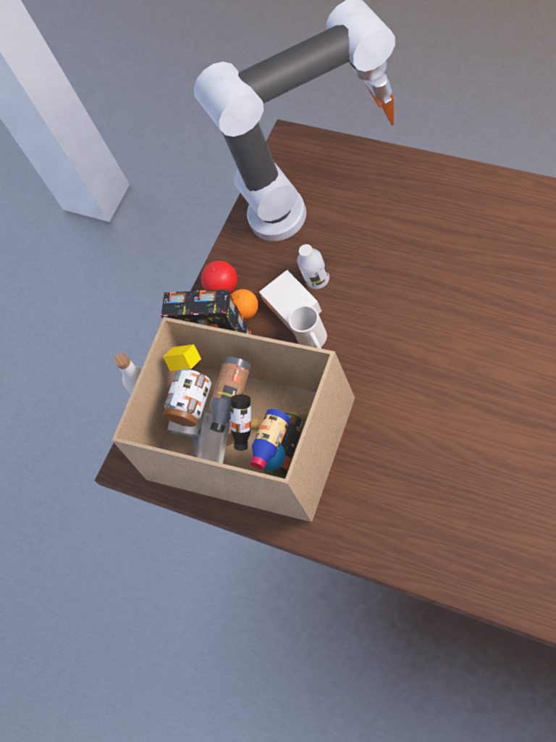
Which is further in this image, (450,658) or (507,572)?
(450,658)

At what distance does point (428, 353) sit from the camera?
2831mm

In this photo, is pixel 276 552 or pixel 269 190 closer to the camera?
pixel 269 190

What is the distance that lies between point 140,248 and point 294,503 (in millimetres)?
1783

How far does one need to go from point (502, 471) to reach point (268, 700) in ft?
3.697

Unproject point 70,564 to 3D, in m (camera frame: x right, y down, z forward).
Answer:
(-0.608, 0.566, 3.753)

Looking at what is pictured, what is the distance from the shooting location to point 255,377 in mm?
2895

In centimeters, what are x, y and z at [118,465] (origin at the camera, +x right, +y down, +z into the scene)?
(-36.1, 21.4, 289.3)

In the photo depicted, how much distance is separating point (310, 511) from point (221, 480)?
0.200 m

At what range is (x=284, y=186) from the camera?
292.9 centimetres

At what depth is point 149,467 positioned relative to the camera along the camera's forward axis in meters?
2.756

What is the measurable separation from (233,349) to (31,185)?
6.324 feet

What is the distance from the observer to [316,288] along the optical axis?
297.8 cm

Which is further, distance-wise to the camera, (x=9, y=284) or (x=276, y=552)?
(x=9, y=284)

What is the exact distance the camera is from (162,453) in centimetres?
263.1

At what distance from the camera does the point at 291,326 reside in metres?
2.845

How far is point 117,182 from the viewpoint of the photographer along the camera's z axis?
4274 millimetres

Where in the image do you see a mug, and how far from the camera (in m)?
(308, 327), 2.933 m
